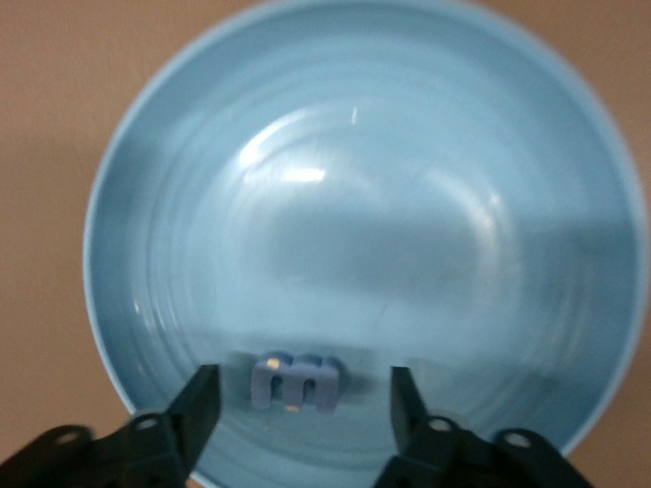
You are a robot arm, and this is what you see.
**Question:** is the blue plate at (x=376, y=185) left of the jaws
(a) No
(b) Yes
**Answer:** a

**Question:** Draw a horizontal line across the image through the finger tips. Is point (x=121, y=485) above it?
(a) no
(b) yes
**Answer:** a

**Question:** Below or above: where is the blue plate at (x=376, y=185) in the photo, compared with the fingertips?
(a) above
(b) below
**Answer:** a

